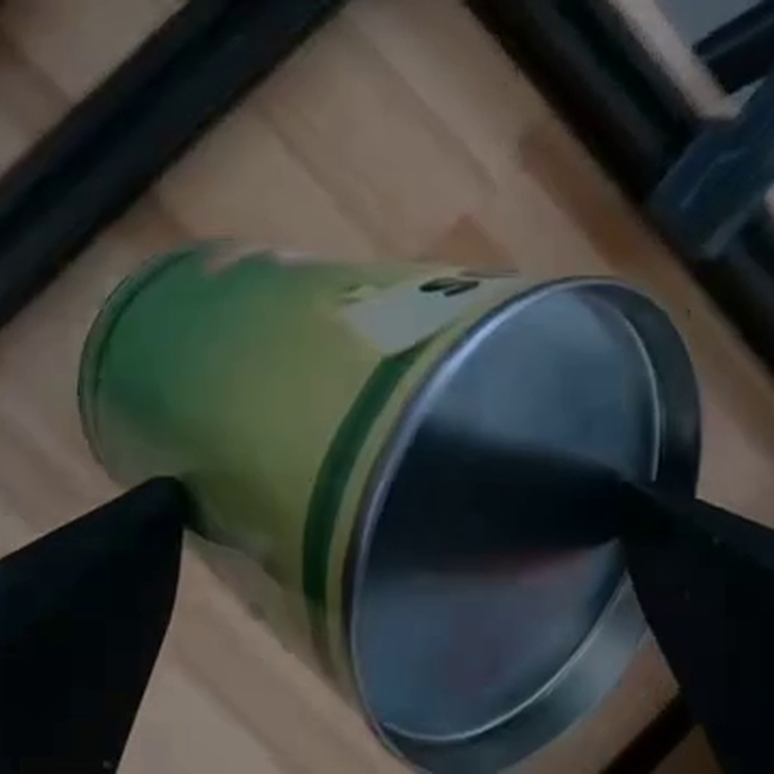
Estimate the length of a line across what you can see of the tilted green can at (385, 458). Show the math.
True span ≈ 5.9 cm
Endpoints: (361, 713), (403, 267)
Span in pixels = √((403 - 361)² + (713 - 267)²) = 448 px
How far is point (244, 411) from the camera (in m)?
0.095
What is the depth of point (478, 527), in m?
0.094
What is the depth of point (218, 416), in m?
0.099
